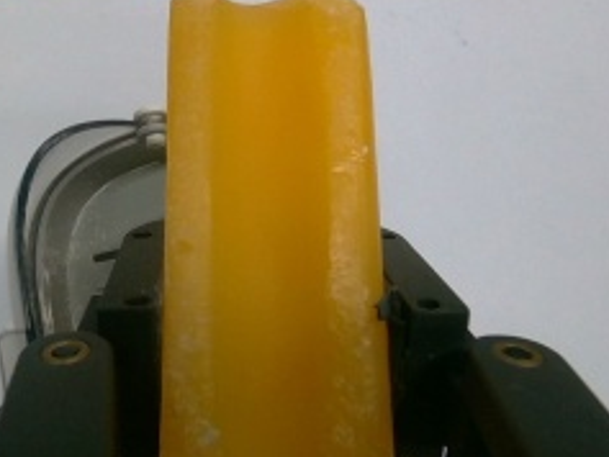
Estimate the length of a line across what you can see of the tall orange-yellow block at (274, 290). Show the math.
Real size ≈ 3.2 cm
Opposite edges: (165, 290), (381, 290)
Apparent size = 381 − 165 = 216 px
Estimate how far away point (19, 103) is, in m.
0.19
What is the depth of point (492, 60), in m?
0.23
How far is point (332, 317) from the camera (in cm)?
8.1
